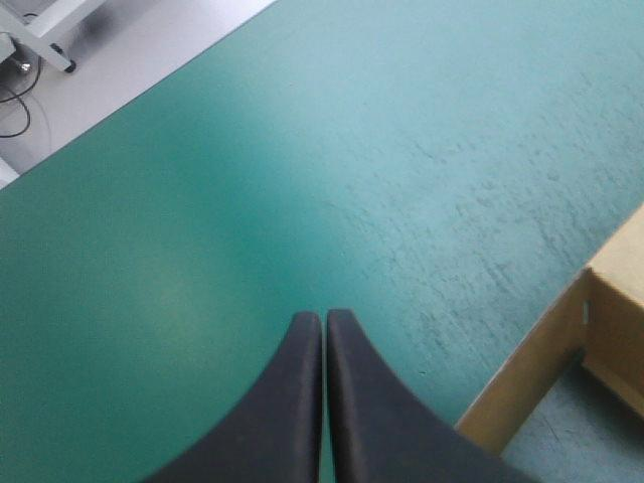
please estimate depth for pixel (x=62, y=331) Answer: ~50.6cm
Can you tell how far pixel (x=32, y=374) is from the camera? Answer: ~49.9cm
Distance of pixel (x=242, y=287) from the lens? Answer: ~46.6cm
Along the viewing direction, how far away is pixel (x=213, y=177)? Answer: ~51.7cm
